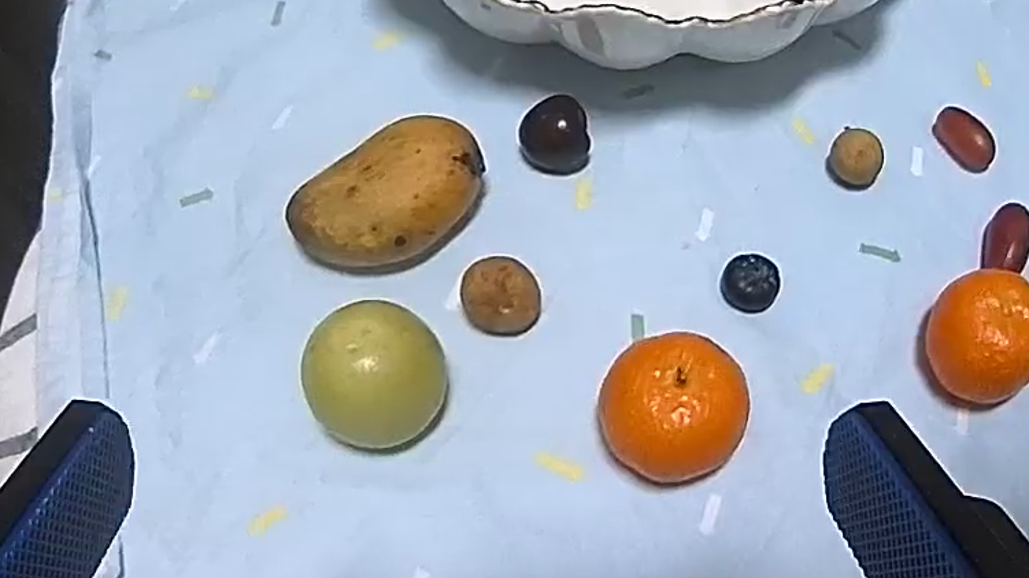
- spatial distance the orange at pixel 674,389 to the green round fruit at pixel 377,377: 8.9 cm
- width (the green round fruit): 4.7 cm
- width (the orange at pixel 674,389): 4.5 cm
